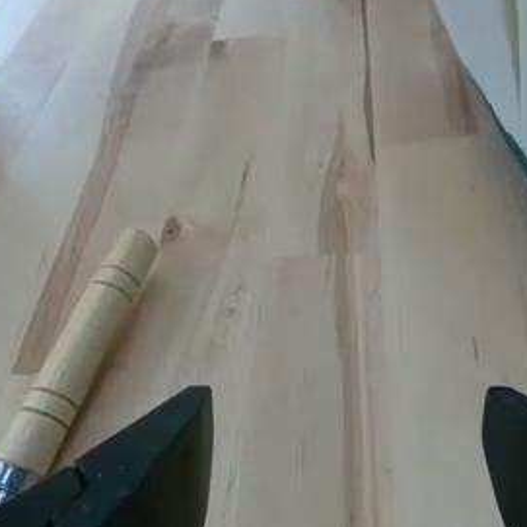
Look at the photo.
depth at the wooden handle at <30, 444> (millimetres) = 187
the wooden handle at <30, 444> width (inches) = 0.6
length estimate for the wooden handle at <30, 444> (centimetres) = 9.0
